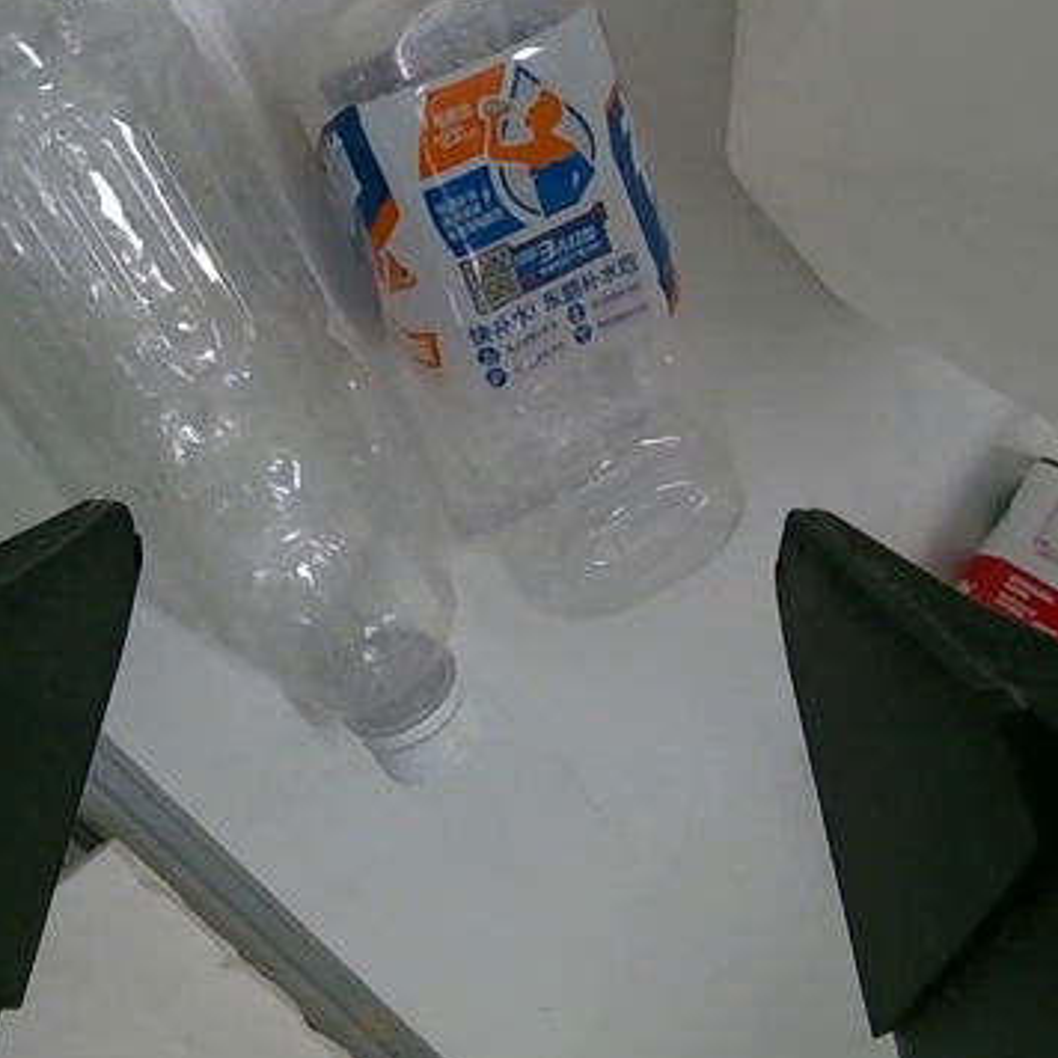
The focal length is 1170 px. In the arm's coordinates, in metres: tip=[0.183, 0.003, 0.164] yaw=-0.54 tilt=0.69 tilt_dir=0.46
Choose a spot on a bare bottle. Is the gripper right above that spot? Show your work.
Bare bottle: at (158, 361)
Going straight down, the gripper lands at: (264, 332)
Error right in the picture ≈ -0.023 m
Error up in the picture ≈ -0.003 m
Picture right, in the arm's axes = (cos(yaw), sin(yaw)) = (cos(-0.54), sin(-0.54)) = (0.858, -0.514)
Picture up, in the arm's axes = (-sin(yaw), cos(yaw)) = (0.514, 0.858)
Move = error right × picture right + error up × picture up = -0.023 × (0.858, -0.514) + (-0.003) × (0.514, 0.858) = (-0.021, 0.009) m
Goal = tip + move = (0.183, 0.003) + (-0.021, 0.009) = (0.162, 0.012) m
Length of the move = √((-0.021)² + 0.009²) = 0.023 m
Lined up (within 0.02 m)? 0.023 ≥ 0.02, so no
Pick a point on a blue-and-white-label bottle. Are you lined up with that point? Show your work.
Blue-and-white-label bottle: at (503, 242)
Going straight down, the gripper lands at: (264, 332)
Error right in the picture ≈ 0.048 m
Error up in the picture ≈ 0.018 m
Picture right, in the arm's axes = (cos(yaw), sin(yaw)) = (cos(-0.54), sin(-0.54)) = (0.858, -0.514)
Picture up, in the arm's axes = (-sin(yaw), cos(yaw)) = (0.514, 0.858)
Move = error right × picture right + error up × picture up = 0.048 × (0.858, -0.514) + 0.018 × (0.514, 0.858) = (0.050, -0.009) m
Goal = tip + move = (0.183, 0.003) + (0.050, -0.009) = (0.233, -0.006) m
Length of the move = √(0.050² + (-0.009)²) = 0.051 m
Lined up (within 0.02 m)? 0.051 ≥ 0.02, so no
